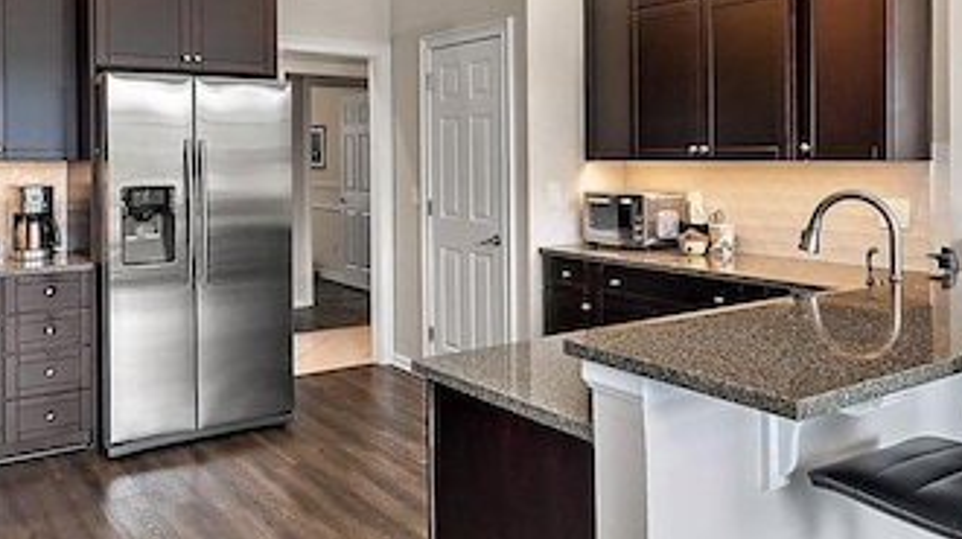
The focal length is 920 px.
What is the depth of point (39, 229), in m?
4.590
